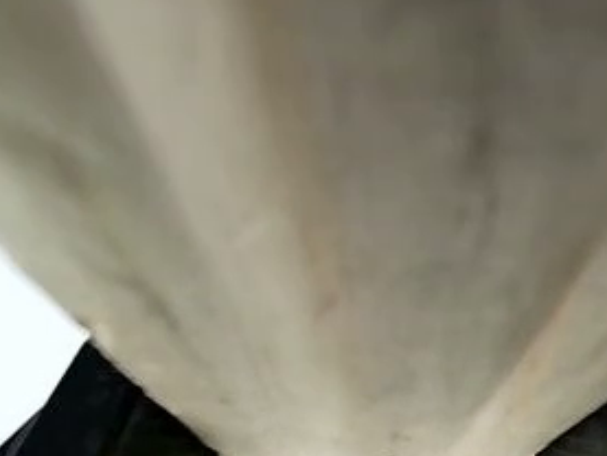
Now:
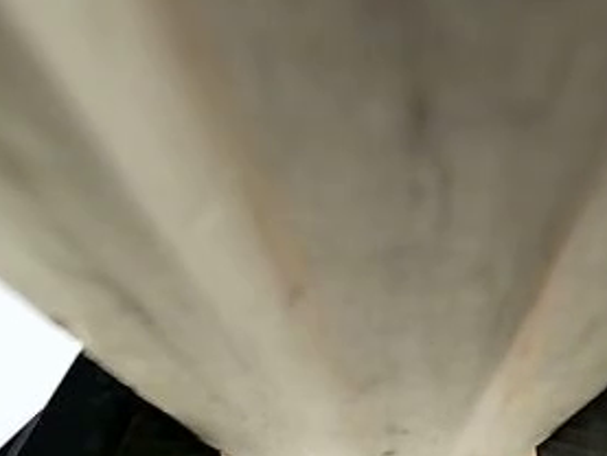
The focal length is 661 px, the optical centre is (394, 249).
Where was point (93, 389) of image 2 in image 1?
on the gripper
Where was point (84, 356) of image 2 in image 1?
on the gripper
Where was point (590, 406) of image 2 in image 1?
on the gripper
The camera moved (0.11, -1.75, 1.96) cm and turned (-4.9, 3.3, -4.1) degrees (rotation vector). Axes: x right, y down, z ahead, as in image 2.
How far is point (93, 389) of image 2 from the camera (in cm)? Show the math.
In image 1: it moves with the camera, so can't triangulate
Estimated depth ~ 6.5 cm
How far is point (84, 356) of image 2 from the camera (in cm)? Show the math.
In image 1: it moves with the camera, so can't triangulate
Estimated depth ~ 6.9 cm
